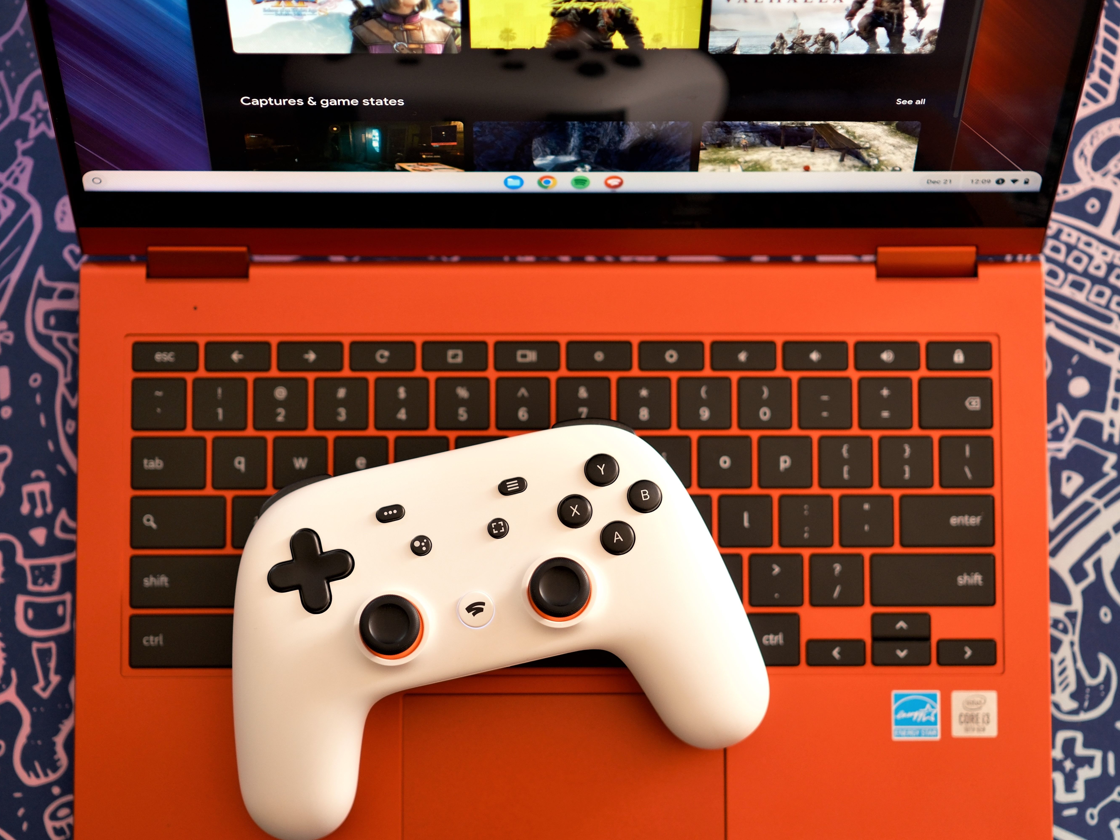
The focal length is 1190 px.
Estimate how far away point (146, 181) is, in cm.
37.8
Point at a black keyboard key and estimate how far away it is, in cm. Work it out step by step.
Location: (932, 580)
Opposite edges: (869, 580), (997, 581)
Apparent size = sqrt((997 - 869)^2 + (581 - 580)^2) = 128 px
Real size ≈ 4.0 cm
Distance = focal length * real size / apparent size = 1190 * 4.0 / 128 = 37.2 cm
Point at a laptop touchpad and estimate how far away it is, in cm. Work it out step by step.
Location: (555, 797)
Opposite edges: (404, 781), (723, 813)
Apparent size = sqrt((723 - 404)^2 + (813 - 781)^2) = 321 px
Real size ≈ 10.1 cm
Distance = focal length * real size / apparent size = 1190 * 10.1 / 321 = 37.4 cm
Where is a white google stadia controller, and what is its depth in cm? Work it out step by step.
Location: (473, 600)
Opposite edges: (231, 658), (715, 547)
Apparent size = sqrt((715 - 231)^2 + (658 - 547)^2) = 497 px
Real size ≈ 14.5 cm
Distance = focal length * real size / apparent size = 1190 * 14.5 / 497 = 34.7 cm
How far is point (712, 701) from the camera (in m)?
0.353
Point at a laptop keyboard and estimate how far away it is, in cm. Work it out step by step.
Location: (728, 417)
Opposite edges: (135, 443), (992, 488)
Apparent size = sqrt((992 - 135)^2 + (488 - 443)^2) = 858 px
Real size ≈ 27.6 cm
Distance = focal length * real size / apparent size = 1190 * 27.6 / 858 = 38.3 cm
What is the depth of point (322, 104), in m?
0.371
